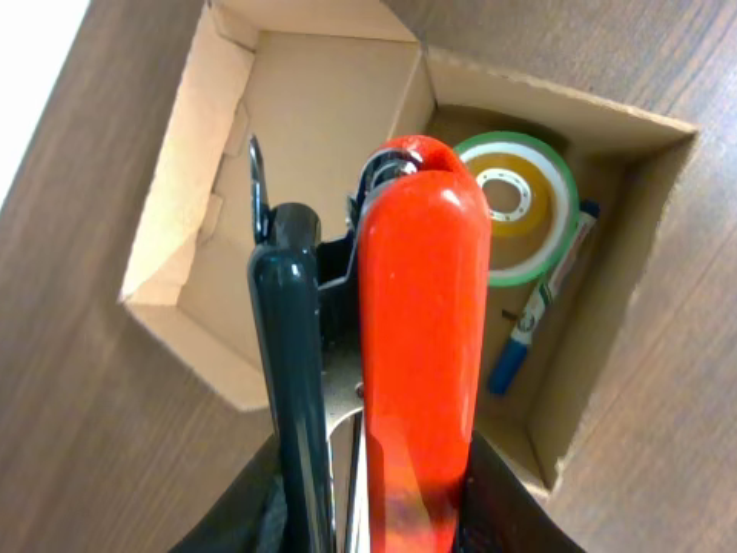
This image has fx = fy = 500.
1. Does the spot at pixel x=140, y=274 appear closer to the camera than the spot at pixel x=23, y=400 in this picture? Return a boolean.
true
2. How far into the scene is the spot at pixel x=320, y=466, counting from the camera? A rough figure will do.
approximately 7 cm
3. Estimate the true distance between the spot at pixel x=140, y=274 and the spot at pixel x=651, y=317. A rough figure will do.
approximately 33 cm
4. The spot at pixel x=223, y=122 is how far from the camera? A rough figure will do.
approximately 33 cm
5. How far away from the viewer does the spot at pixel x=651, y=317 sit? A rough figure will do.
approximately 32 cm
6. How do the spot at pixel x=191, y=111 and the spot at pixel x=149, y=481 compare, which is closer to the camera?
the spot at pixel x=191, y=111
7. Judging from the image, how far is the spot at pixel x=191, y=111 from the spot at pixel x=149, y=481? A rough figure will do.
approximately 29 cm
